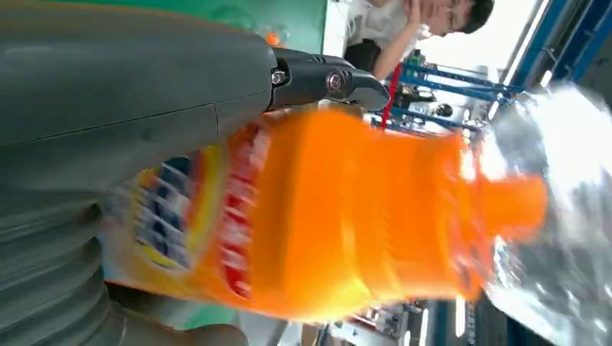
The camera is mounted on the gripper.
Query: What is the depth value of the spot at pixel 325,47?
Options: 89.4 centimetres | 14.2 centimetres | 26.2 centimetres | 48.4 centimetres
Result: 89.4 centimetres
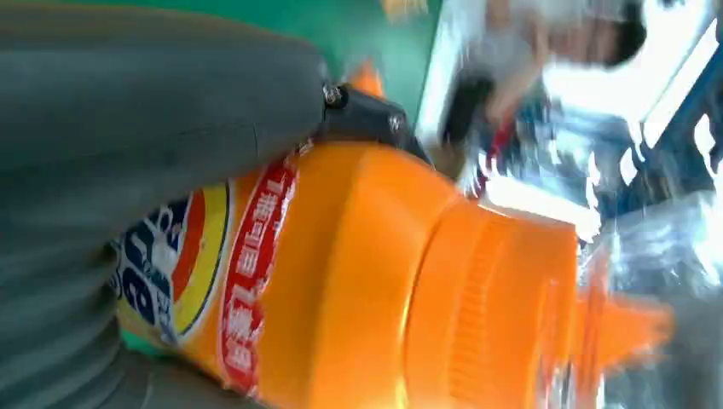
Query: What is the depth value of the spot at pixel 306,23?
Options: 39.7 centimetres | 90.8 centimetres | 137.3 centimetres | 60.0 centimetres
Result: 39.7 centimetres
